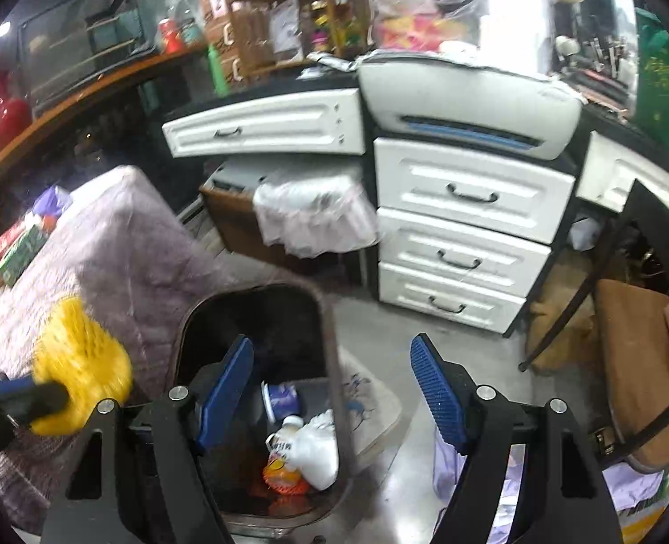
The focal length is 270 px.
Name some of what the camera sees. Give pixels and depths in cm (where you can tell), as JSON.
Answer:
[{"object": "white bottle", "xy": [309, 447], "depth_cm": 39.9}, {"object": "brown chair", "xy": [634, 358]}, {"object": "bin", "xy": [331, 336], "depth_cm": 29.2}, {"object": "purple-labelled cup", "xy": [282, 400], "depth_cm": 47.2}, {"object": "purple-grey cloth", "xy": [122, 256], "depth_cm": 24.2}, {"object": "printer", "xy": [469, 109], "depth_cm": 35.8}]

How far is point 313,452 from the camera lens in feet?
1.276

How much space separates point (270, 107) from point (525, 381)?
1.061 metres

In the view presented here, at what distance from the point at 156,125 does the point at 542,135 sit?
1.870 m

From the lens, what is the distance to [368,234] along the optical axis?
2.208 ft

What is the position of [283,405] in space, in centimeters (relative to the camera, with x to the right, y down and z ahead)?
(-9.5, 25.3, 47.0)

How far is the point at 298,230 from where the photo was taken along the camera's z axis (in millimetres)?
757

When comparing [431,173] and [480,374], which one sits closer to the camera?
[431,173]

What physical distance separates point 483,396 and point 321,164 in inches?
30.50

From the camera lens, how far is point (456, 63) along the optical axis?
30.5cm

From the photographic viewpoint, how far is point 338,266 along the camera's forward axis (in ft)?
3.596

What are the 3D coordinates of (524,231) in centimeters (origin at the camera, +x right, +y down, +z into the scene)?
(41.7, -8.8, 49.3)

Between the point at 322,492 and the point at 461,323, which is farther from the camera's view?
the point at 461,323

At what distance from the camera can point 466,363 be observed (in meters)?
0.751

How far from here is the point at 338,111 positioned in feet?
1.649

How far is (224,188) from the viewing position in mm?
939

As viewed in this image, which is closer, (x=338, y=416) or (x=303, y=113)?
(x=338, y=416)

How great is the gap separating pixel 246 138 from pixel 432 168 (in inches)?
19.44
